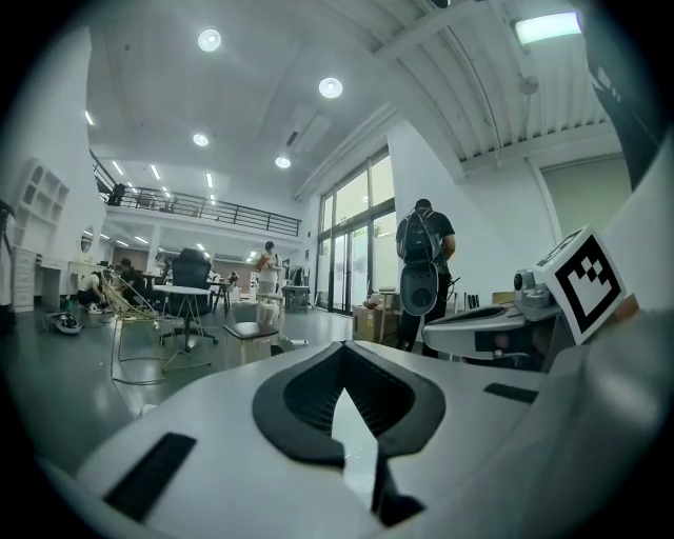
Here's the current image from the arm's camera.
The camera sees pixel (x=226, y=188) at a depth of 5.0 metres.
The vector from pixel (x=284, y=201) to pixel (x=209, y=207) has a length of 3.0 metres.
Weighing pixel (x=361, y=283) against pixel (x=229, y=176) for camera distance, the nearer is pixel (x=361, y=283).
The distance from pixel (x=229, y=176) to pixel (x=439, y=163) is 6.9 metres.
